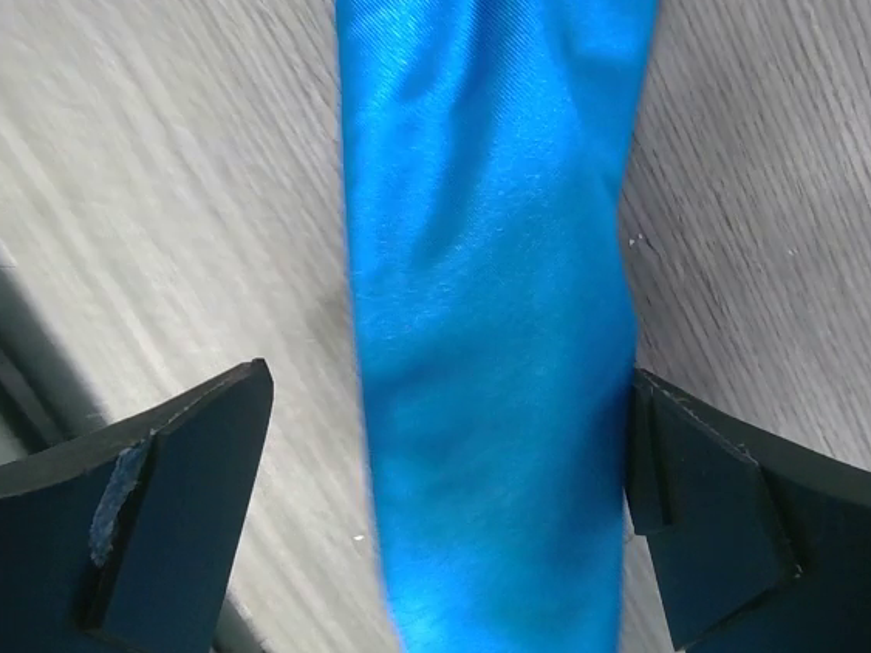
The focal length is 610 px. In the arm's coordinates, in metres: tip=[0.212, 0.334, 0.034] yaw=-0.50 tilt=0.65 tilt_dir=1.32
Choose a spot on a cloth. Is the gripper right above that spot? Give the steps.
Cloth: pixel (491, 56)
Going straight down, the gripper lands at: (441, 381)
Gap right in the picture ≈ 0.011 m
Gap up in the picture ≈ 0.076 m
Picture right, in the arm's axes = (cos(yaw), sin(yaw)) = (cos(-0.50), sin(-0.50)) = (0.878, -0.479)
Picture up, in the arm's axes = (-sin(yaw), cos(yaw)) = (0.479, 0.878)
Move = gap right * picture right + gap up * picture up = 0.011 * (0.878, -0.479) + 0.076 * (0.479, 0.878) = (0.046, 0.061) m
Goal = tip + move = (0.212, 0.334) + (0.046, 0.061) = (0.258, 0.395) m
Distance to move = sqrt(0.046^2 + 0.061^2) = 0.076 m
Lined up (within 0.02 m)? 0.076 >= 0.02, so no
